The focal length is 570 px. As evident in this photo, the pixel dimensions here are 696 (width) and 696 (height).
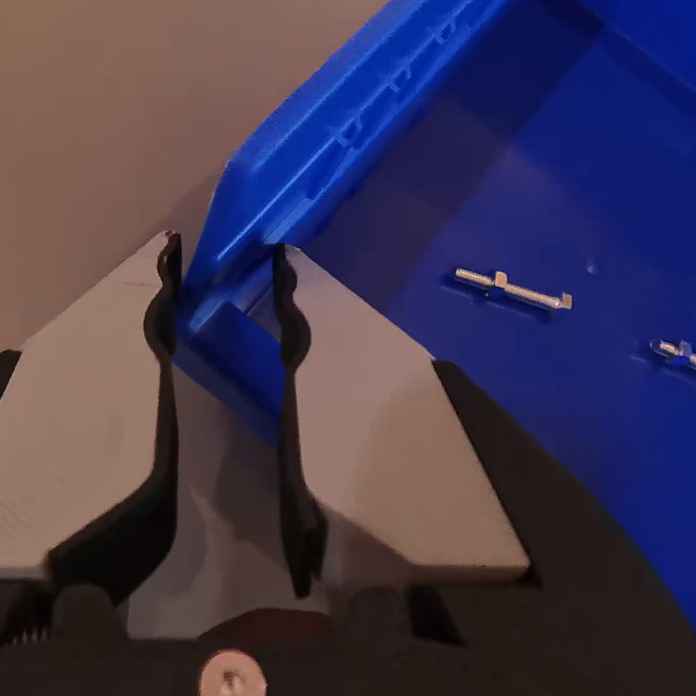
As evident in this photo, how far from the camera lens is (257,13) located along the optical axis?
8.98 inches

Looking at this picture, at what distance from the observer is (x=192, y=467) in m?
0.17

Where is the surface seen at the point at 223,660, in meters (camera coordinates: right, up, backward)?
(-0.012, -0.028, -0.054)

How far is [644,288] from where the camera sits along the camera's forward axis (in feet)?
0.82

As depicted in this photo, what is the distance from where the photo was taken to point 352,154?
163mm

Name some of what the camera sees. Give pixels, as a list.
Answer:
- blue bin (395, 132)

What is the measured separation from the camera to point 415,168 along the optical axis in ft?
0.75

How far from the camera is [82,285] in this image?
0.567 ft

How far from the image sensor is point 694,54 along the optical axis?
0.29 metres

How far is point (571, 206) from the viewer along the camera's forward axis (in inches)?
9.88

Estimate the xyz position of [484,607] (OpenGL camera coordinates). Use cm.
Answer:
(1.3, -2.6, -6.7)
